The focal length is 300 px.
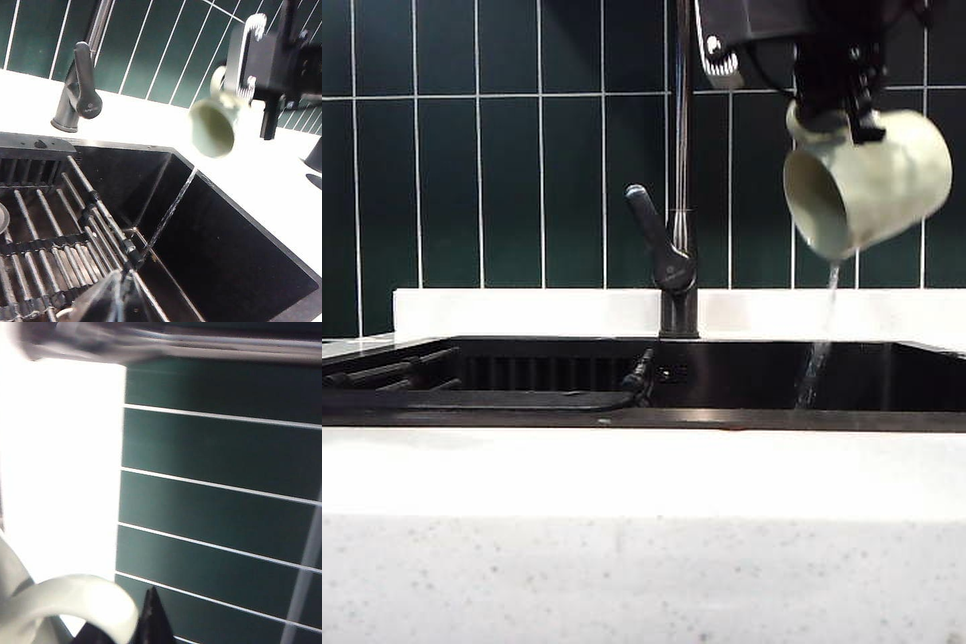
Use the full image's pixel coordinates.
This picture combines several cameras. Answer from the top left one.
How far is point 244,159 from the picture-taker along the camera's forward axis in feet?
2.704

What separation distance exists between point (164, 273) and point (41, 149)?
0.351m

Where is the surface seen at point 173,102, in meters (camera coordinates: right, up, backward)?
(0.031, 0.148, -0.769)

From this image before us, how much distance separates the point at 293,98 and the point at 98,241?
294 millimetres

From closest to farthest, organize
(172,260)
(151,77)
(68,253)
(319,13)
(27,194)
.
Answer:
(68,253) → (27,194) → (172,260) → (151,77) → (319,13)

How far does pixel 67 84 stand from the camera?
0.493m

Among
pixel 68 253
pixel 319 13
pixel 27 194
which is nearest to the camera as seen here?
pixel 68 253

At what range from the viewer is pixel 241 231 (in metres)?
0.518

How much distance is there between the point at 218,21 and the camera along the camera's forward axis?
28.00 inches

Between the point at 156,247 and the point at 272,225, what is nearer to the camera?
the point at 272,225

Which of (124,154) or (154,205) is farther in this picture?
(154,205)

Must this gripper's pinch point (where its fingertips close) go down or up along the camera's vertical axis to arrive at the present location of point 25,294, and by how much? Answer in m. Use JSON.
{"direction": "down", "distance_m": 0.100}

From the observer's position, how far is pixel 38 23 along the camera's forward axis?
0.490 metres

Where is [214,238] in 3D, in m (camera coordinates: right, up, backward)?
(0.097, -0.139, -0.552)

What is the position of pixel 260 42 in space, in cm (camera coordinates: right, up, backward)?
(9.9, 11.8, -30.7)

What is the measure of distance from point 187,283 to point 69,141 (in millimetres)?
347

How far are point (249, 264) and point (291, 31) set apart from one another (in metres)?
0.355

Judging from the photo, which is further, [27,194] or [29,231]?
[27,194]

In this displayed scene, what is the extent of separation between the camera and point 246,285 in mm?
505

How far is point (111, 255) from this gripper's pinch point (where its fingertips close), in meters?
0.289

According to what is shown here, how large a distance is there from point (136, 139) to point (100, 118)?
0.316 feet

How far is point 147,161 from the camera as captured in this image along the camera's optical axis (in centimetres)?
60.8

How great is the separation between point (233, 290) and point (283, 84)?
0.354m

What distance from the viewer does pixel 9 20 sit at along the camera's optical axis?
464mm

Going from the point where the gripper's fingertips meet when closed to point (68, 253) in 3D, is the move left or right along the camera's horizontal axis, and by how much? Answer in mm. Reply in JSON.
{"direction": "left", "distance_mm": 106}

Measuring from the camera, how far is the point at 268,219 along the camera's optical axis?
555 millimetres

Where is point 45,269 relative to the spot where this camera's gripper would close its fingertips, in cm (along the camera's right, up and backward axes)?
(-12.2, -8.7, -25.5)
